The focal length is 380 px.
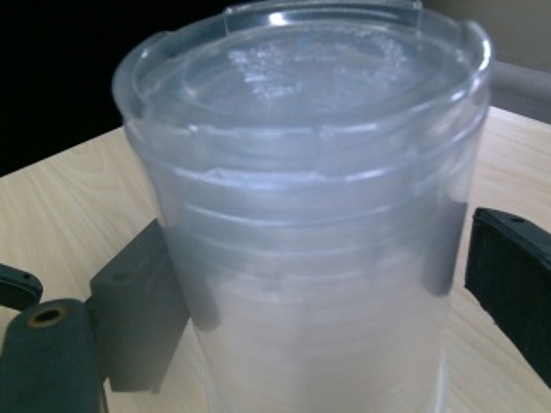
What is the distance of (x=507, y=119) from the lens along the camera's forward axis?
14.20 inches

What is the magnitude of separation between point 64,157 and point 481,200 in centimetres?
41.8

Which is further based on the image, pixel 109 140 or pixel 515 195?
pixel 109 140

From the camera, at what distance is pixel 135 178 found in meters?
0.372

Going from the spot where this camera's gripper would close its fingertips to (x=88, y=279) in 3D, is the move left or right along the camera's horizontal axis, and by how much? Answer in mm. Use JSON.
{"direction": "left", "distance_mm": 153}

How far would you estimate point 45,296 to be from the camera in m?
0.277

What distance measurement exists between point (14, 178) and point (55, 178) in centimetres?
4.9

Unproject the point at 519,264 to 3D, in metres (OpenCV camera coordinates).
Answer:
(0.051, 0.012, 0.075)

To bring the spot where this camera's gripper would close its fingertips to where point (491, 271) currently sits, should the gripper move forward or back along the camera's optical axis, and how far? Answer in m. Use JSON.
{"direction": "back", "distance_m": 0.027}

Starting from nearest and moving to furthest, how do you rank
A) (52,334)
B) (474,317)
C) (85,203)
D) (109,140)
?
(52,334), (474,317), (85,203), (109,140)

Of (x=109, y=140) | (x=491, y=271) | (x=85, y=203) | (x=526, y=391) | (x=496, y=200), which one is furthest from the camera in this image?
(x=109, y=140)

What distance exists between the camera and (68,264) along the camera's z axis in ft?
0.979

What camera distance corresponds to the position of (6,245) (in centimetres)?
32.4

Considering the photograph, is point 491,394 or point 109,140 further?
point 109,140

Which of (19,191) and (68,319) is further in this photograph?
(19,191)

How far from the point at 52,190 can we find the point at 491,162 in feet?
1.349

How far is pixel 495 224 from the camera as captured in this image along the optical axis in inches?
3.29

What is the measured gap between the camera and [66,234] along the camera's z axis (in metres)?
0.324

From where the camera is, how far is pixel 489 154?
323mm

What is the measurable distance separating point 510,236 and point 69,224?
342 mm

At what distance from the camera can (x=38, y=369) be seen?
0.053m

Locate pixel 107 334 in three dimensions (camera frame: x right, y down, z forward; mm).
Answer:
(-30, 23, 70)

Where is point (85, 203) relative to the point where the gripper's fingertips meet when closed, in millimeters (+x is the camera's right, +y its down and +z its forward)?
(-189, -9, 241)

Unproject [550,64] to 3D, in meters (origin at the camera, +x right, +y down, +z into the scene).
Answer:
(1.020, -0.529, 1.308)

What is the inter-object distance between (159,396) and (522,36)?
1.667 meters

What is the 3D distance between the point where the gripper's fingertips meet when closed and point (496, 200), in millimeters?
231

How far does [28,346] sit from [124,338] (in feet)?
0.054
